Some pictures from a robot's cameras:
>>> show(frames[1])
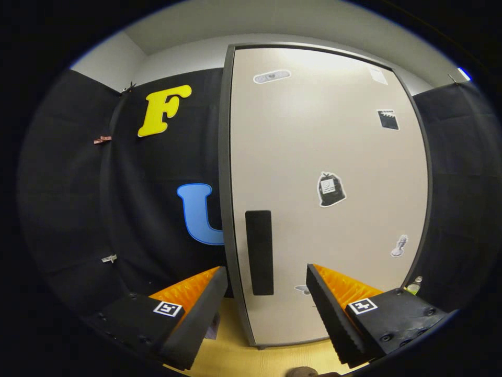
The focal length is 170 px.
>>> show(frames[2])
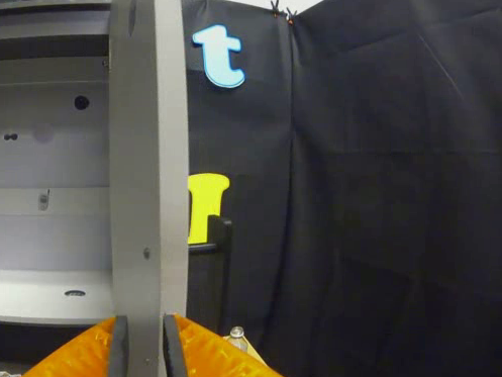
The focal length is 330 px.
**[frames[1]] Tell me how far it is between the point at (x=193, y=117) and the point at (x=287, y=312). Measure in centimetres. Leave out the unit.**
72

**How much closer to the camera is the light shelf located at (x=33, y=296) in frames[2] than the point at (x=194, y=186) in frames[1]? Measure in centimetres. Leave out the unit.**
41

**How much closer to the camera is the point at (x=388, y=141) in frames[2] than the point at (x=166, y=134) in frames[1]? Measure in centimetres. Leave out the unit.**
23

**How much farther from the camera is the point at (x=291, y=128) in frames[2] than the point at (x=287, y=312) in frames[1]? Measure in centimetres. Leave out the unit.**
24

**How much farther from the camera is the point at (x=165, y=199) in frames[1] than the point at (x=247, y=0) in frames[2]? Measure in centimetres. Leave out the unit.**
14

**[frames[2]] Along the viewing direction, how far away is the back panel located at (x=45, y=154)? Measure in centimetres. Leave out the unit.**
24

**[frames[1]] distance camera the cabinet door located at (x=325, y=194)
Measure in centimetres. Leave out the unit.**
22

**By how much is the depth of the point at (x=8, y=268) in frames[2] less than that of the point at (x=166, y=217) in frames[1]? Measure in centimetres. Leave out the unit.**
34

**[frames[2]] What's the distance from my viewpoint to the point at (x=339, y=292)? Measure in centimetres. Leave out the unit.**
39

